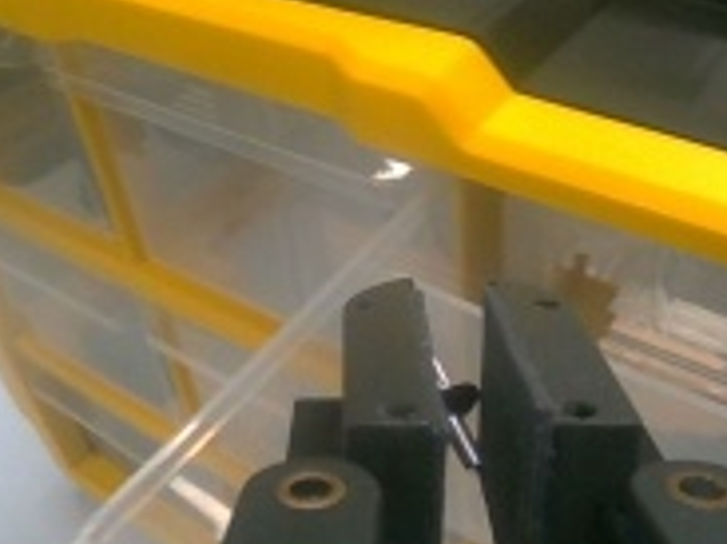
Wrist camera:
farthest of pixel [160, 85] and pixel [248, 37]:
pixel [160, 85]
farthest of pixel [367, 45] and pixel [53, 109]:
pixel [53, 109]
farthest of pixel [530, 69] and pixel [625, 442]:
pixel [530, 69]
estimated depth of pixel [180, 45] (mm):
183
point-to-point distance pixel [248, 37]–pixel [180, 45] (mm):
22
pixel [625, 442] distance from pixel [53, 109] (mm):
219
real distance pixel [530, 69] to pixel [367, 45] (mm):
30
